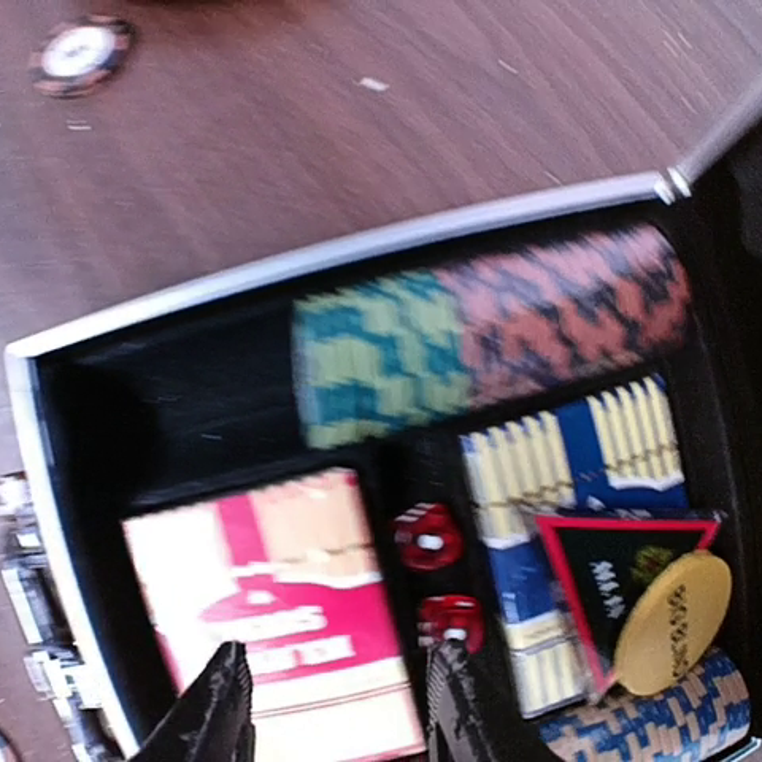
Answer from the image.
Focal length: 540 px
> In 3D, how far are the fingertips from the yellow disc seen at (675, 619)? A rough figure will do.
4 in
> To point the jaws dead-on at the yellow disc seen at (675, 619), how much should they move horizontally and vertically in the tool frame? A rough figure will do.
4 in right, then 1 in down
